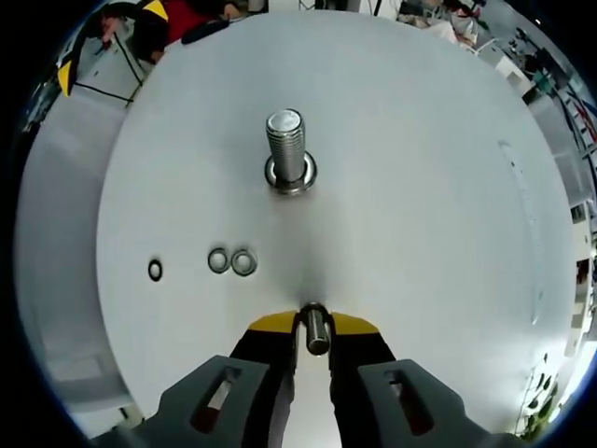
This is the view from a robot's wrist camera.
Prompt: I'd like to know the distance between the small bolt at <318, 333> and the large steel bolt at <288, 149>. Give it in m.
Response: 0.096 meters.

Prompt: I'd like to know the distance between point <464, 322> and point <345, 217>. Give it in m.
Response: 0.153 meters.

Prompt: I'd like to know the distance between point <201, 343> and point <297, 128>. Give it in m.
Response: 0.160 meters.

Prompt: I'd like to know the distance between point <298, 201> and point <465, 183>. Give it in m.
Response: 0.171 meters.

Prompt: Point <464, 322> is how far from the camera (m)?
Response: 0.124 meters.

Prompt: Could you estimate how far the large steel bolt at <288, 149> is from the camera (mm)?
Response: 93 millimeters.

